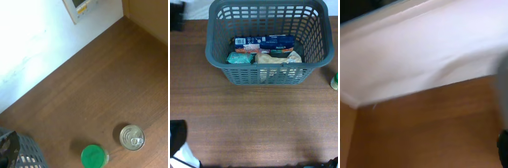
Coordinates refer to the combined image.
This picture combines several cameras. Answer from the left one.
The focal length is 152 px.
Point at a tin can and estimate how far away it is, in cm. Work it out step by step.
Location: (131, 137)
Endpoints: (132, 124), (132, 150)
Size in the image = 150 − 124 = 26 px
Physical size ≈ 7.4 cm
Depth = focal length × physical size / size in the image = 152 × 7.4 / 26 = 43.3 cm
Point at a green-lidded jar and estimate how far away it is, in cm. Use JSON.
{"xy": [92, 156], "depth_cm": 41.2}
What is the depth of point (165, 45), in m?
0.590
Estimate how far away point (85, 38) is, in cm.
64.6
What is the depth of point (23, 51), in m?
0.511
